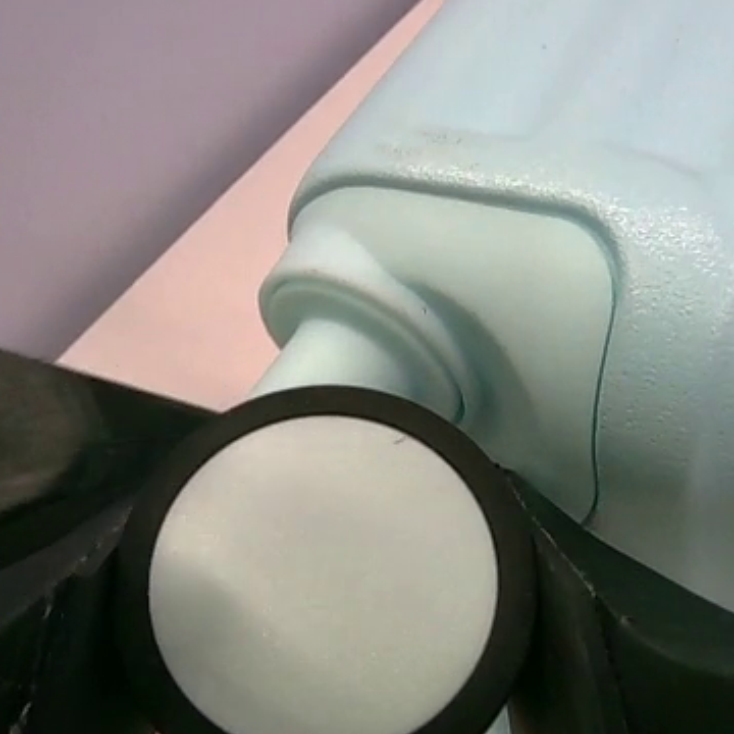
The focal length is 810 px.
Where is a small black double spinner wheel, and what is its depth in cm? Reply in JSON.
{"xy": [323, 606], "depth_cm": 10.8}
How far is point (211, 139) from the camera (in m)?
0.61
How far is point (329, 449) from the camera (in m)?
0.12
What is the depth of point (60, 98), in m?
0.53
